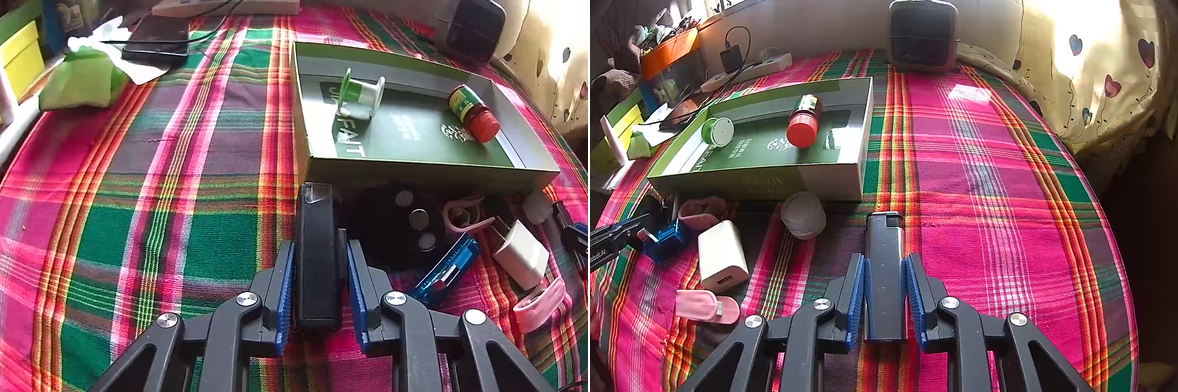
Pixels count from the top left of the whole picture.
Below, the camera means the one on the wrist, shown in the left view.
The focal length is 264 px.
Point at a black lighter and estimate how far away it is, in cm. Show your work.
Pixel: (316, 257)
Opposite edges: (295, 256), (338, 255)
Span in the image = √((338 − 295)² + (256 − 255)²) = 43 px
Physical span ≈ 1.8 cm
Depth = focal length × physical span ÷ span in the image = 264 × 1.8 ÷ 43 = 11.1 cm
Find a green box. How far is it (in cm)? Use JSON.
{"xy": [425, 163], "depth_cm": 13.5}
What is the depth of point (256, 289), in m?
0.09
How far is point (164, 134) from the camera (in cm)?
16.8
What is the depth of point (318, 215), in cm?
11.8
